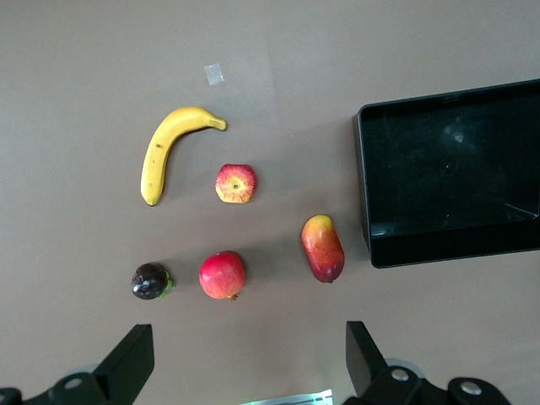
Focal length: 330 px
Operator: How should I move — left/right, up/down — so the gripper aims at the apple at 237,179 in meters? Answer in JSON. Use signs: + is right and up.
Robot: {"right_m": -0.045, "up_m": 0.073}
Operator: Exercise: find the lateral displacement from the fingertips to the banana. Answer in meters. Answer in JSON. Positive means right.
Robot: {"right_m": -0.129}
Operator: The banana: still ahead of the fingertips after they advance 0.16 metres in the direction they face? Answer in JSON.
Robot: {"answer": true}
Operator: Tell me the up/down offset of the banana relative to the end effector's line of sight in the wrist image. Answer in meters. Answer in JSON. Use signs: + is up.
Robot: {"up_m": 0.166}
